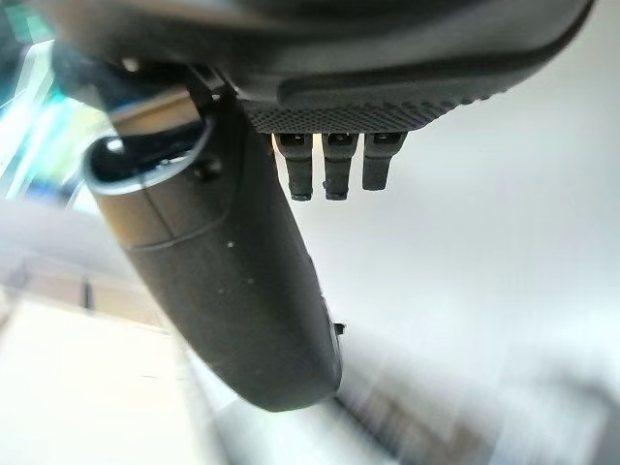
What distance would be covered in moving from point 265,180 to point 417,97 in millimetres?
36

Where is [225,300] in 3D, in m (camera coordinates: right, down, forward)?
(-0.019, 0.013, 0.066)

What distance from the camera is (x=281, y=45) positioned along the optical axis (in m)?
0.04

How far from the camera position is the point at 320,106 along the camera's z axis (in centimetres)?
6.0

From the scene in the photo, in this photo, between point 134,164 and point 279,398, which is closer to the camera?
point 134,164

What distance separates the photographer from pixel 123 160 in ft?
0.17

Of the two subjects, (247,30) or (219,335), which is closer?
(247,30)

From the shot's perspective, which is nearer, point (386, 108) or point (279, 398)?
point (386, 108)

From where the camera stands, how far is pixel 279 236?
0.07 meters

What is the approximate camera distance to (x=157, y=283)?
0.216 feet

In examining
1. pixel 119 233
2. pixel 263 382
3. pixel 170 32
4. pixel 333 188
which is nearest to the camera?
pixel 170 32

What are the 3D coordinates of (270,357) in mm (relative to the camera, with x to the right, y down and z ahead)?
(-10, 31, 80)

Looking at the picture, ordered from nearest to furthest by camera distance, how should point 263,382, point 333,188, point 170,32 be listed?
point 170,32 < point 263,382 < point 333,188

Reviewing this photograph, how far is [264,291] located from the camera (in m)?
0.07

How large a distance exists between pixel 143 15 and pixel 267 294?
0.05 meters

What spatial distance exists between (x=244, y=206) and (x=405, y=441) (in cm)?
20.9

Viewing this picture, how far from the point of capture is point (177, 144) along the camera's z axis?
0.05 metres

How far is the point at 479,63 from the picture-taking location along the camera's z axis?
52 mm

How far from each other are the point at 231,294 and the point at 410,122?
63 millimetres

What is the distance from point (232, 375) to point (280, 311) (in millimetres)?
31

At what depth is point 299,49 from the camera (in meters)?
0.04

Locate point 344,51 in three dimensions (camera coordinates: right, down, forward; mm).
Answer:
(6, -30, 46)
